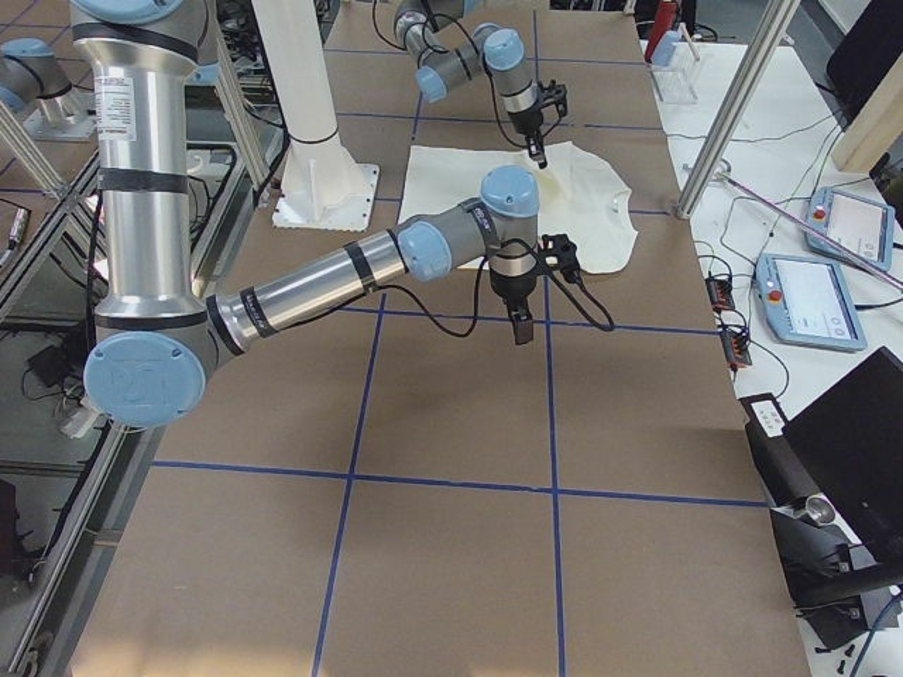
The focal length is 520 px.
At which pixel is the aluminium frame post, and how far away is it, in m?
(768, 40), 1.035 m
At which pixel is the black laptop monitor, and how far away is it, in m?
(850, 440), 0.865 m
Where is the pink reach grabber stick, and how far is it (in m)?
(881, 271), 1.427 m
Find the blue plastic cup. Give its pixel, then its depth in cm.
(663, 51), 195.2 cm
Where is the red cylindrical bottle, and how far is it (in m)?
(665, 23), 1.980 m
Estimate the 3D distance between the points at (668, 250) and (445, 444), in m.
0.798
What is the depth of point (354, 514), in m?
0.982
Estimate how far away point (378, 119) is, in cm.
170.6
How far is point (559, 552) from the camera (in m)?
0.944
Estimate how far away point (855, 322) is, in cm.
133.2
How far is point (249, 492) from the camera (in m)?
1.004
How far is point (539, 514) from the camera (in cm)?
98.2
